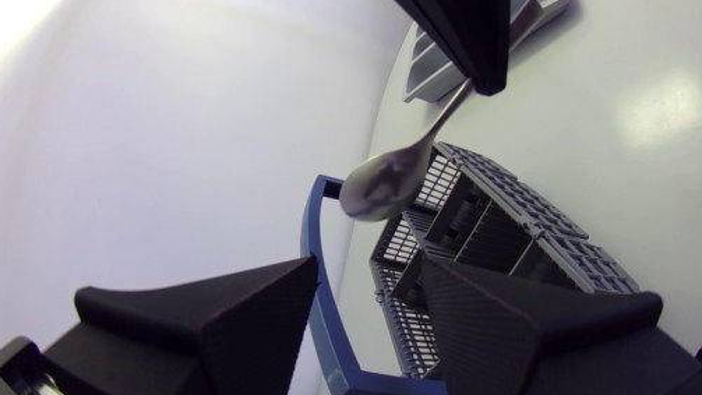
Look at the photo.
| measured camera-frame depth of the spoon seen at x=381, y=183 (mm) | 121 |
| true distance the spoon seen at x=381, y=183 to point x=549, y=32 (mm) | 359 |
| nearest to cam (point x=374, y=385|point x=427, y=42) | point x=374, y=385 |
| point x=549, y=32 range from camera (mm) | 302 |
